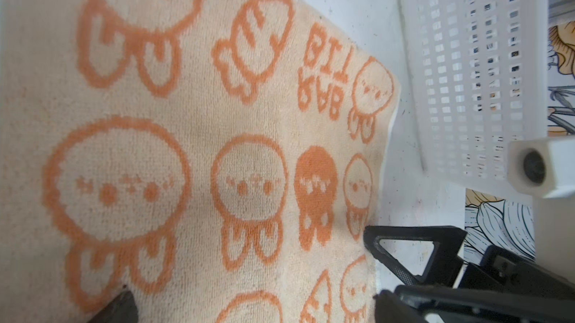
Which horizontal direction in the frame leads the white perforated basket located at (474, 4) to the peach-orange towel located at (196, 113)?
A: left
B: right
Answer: A: left
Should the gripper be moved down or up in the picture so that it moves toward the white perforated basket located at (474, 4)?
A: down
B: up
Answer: B: up
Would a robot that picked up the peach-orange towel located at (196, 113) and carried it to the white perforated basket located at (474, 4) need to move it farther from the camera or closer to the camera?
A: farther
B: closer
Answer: A: farther
